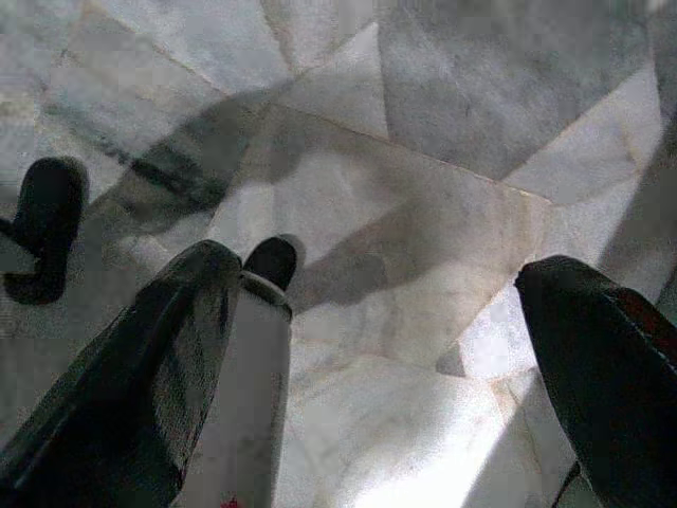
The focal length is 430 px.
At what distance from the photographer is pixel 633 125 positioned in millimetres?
702

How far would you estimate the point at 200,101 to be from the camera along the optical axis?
23.45 inches

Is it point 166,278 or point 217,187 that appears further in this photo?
point 217,187

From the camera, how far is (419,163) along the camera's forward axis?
651 millimetres

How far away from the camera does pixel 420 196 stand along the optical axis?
0.66 meters

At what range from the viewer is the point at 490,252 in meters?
0.68

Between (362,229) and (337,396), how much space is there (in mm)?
259

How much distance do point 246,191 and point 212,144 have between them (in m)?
0.08

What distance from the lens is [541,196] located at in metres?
0.69

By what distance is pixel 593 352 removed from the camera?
2.86 inches

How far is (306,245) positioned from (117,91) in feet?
1.08

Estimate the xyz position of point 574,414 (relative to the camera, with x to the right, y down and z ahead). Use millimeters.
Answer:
(43, 30, 79)

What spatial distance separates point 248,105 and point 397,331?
1.319 feet

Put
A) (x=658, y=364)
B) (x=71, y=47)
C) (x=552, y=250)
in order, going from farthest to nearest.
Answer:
(x=552, y=250) → (x=71, y=47) → (x=658, y=364)

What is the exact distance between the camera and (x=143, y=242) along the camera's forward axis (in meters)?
0.60

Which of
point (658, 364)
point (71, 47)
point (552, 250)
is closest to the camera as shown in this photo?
point (658, 364)

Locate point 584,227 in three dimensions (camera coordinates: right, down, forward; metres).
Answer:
(0.408, -0.036, 0.709)

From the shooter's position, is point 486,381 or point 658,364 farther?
point 486,381

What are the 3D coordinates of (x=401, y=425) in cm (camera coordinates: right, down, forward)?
(10.0, 28.1, 67.9)

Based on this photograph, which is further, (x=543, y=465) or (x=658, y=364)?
(x=543, y=465)

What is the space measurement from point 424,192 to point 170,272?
603 mm

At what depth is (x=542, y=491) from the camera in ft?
2.39

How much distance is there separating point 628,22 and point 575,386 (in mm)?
834
